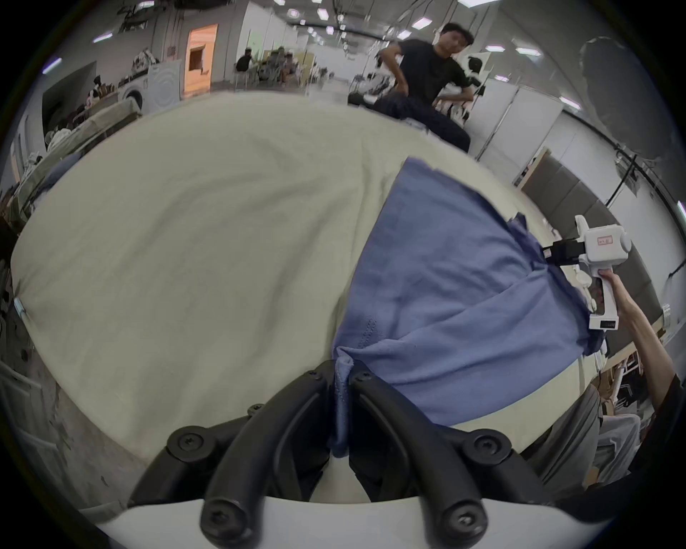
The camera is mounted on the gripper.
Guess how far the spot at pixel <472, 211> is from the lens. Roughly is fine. From the viewpoint of this photo, the spot at pixel <472, 211> is 28 cm away.
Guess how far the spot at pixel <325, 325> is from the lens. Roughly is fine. From the viewpoint of this photo, the spot at pixel <325, 325> is 14 cm away.
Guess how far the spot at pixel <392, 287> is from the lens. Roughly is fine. From the viewpoint of this photo, the spot at pixel <392, 287> is 16 cm away.
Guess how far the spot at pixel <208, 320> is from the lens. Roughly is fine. From the viewpoint of this photo, the spot at pixel <208, 320> is 11 cm away.
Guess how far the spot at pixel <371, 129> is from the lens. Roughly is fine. From the viewpoint of this photo, the spot at pixel <371, 129> is 48 cm away.
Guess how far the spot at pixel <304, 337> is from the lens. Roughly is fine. From the viewpoint of this photo, the spot at pixel <304, 337> is 13 cm away.
